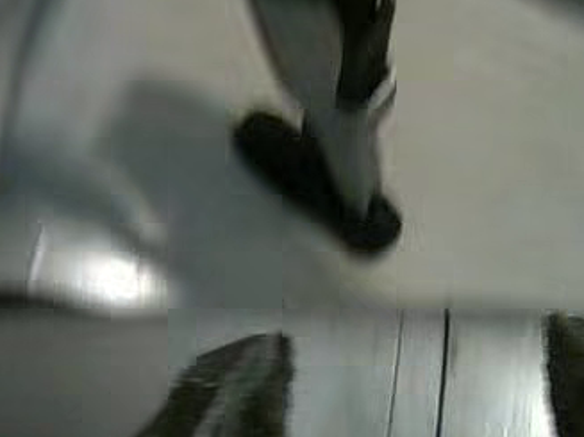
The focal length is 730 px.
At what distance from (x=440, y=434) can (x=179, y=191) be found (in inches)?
18.96

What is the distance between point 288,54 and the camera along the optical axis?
523 mm

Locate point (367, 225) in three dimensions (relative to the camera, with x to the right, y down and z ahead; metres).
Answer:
(0.070, 0.007, 0.681)

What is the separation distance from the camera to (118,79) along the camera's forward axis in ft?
2.152

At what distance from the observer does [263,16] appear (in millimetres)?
499

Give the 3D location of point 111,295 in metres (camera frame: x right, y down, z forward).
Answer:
(-0.150, 0.065, 0.616)

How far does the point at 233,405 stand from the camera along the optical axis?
0.080 meters

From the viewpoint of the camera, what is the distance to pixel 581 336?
94 millimetres

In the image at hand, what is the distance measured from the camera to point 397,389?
20.1 centimetres

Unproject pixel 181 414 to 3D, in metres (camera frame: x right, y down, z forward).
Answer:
(-0.013, 0.022, 0.082)

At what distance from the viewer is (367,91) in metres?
0.536

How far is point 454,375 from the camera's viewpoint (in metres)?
0.202

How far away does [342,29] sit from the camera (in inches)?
18.85
